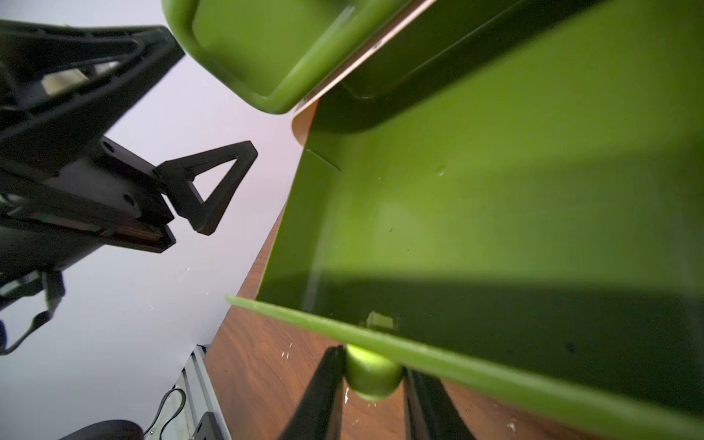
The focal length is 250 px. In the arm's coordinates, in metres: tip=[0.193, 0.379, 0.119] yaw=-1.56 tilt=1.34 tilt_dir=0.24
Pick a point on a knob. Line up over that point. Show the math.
Knob: pixel (371, 380)
Spot straight below the gripper: (473, 404)
Error right in the picture: about 0.010 m (measured parallel to the ground, though from here the point appears left of the landing spot)
Error up in the picture: about -0.009 m (measured parallel to the ground, though from here the point appears above the landing spot)
Picture right, in the arm's axes = (cos(yaw), sin(yaw)) = (cos(-1.56), sin(-1.56)) = (0.011, -1.000)
Picture up, in the arm's axes = (-sin(yaw), cos(yaw)) = (1.000, 0.011)
Move = error right * picture right + error up * picture up = 0.010 * (0.011, -1.000) + (-0.009) * (1.000, 0.011) = (-0.009, -0.010) m
New position = tip + move = (0.193, 0.379) + (-0.009, -0.010) = (0.184, 0.369) m
Length of the move = sqrt((-0.009)^2 + (-0.010)^2) = 0.013 m
Lined up before moving (within 0.02 m)? 0.013 < 0.02, so yes
